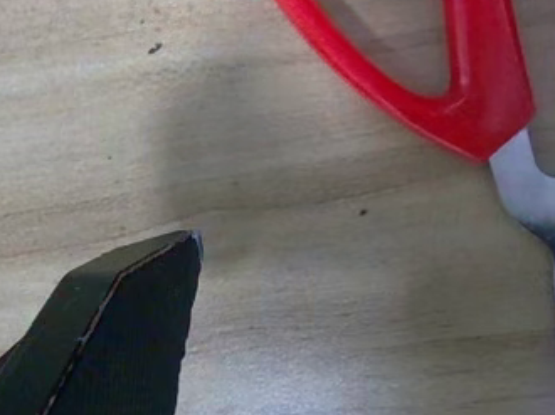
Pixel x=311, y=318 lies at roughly 11.5 centimetres from the camera.
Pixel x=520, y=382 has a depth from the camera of 10.8 centimetres.
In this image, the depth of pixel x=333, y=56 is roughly 10.6 centimetres.
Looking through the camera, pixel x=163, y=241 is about 9.4 centimetres away.
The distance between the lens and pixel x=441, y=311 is 11.0 centimetres.
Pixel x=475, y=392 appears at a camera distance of 11.0 centimetres.
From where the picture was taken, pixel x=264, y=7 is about 11.5 centimetres away.
